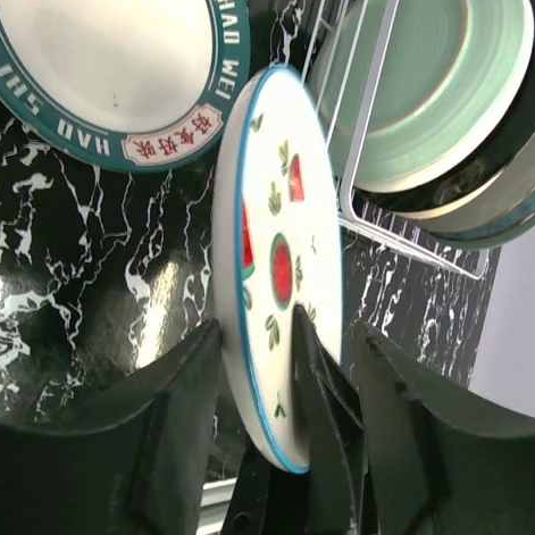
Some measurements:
To reach the rack at (352, 222), the pale green plate at (460, 47) would have to move horizontally in the image, toward the left.
In image terms, the vertical direction the rack at (352, 222) must move to reach the pale green plate at (460, 47) is up.
